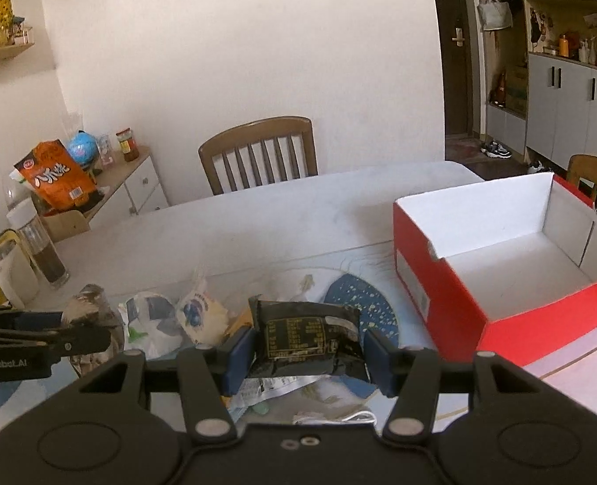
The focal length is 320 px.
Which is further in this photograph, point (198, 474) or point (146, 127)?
point (146, 127)

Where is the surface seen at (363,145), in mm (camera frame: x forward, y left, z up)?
(1352, -277, 418)

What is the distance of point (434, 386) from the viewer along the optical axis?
0.07m

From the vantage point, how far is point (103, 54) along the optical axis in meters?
1.02

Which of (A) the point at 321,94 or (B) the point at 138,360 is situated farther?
(A) the point at 321,94

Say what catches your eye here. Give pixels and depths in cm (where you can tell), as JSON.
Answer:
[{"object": "blue speckled mat", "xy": [361, 304]}, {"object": "bottle", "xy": [41, 247], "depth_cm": 53.5}, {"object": "black packet", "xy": [305, 336], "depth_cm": 14.4}, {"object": "red box", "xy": [515, 264], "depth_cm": 39.3}]

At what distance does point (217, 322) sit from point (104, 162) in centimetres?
124.2

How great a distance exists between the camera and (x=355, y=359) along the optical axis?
0.14 metres

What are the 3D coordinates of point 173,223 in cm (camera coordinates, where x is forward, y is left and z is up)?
(68.7, 27.6, 4.4)

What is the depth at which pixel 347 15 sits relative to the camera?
1039 mm

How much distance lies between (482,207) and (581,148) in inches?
79.90

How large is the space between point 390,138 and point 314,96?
37.7cm

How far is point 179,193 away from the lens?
1409 mm

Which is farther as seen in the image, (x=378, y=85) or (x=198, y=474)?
(x=378, y=85)

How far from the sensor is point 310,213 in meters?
0.61

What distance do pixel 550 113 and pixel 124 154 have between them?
2649 mm

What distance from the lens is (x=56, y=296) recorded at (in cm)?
55.0

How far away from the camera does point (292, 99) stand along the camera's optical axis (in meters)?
1.23
